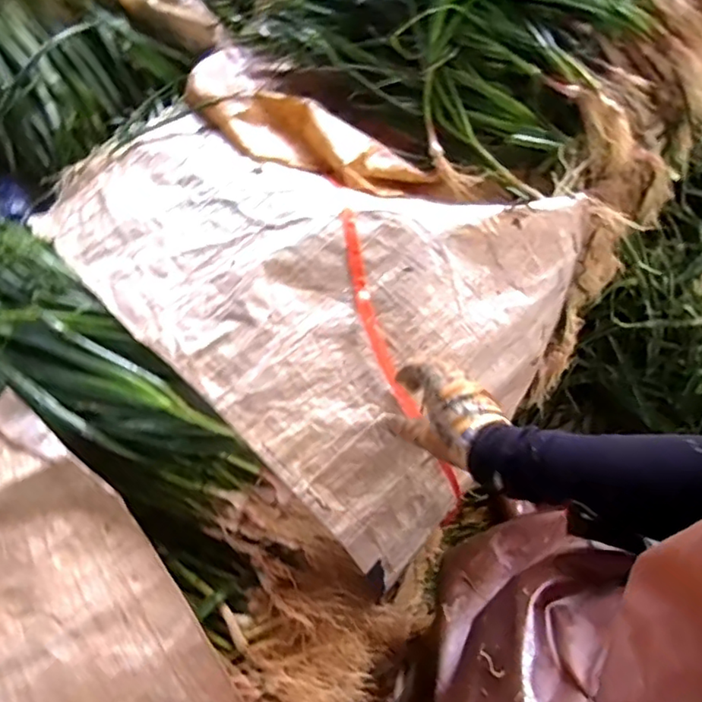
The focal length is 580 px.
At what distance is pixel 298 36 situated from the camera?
0.913 meters

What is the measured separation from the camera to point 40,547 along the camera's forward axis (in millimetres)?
595

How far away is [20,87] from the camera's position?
924mm

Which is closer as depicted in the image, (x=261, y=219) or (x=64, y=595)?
(x=64, y=595)

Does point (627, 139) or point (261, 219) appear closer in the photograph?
point (261, 219)

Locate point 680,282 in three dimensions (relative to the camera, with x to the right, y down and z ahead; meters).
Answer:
(0.751, -0.157, 1.324)

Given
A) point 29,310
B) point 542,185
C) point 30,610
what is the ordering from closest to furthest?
point 30,610, point 29,310, point 542,185

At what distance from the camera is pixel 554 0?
0.878 metres

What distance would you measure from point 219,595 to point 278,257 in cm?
37.4

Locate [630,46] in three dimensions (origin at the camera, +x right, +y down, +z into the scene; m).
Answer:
(0.422, -0.459, 0.875)

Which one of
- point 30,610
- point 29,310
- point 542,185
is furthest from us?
point 542,185

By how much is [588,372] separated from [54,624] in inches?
46.26

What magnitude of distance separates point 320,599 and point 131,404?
0.289 meters

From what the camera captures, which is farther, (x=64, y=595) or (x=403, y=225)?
(x=403, y=225)

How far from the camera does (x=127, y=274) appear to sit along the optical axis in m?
0.684

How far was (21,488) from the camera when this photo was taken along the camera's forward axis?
0.606 m

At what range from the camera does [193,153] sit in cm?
80.2

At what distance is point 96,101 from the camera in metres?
1.011

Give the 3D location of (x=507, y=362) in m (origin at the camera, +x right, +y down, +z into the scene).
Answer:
(0.194, 0.015, 0.718)

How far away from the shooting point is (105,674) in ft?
1.787

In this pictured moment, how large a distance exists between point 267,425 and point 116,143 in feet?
1.817

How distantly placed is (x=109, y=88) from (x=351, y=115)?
0.460m

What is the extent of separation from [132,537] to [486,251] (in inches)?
20.24
